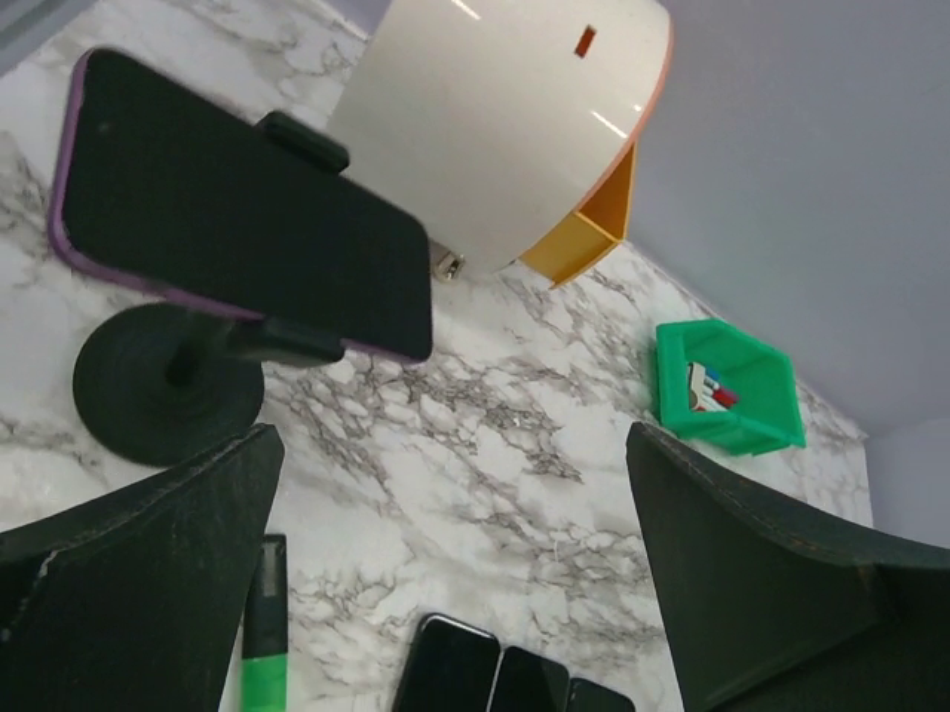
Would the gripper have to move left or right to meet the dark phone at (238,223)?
left
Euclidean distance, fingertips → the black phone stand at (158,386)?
about 0.289 meters
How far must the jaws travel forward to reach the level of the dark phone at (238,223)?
about 0.075 meters
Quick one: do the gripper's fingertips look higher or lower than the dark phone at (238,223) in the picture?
lower
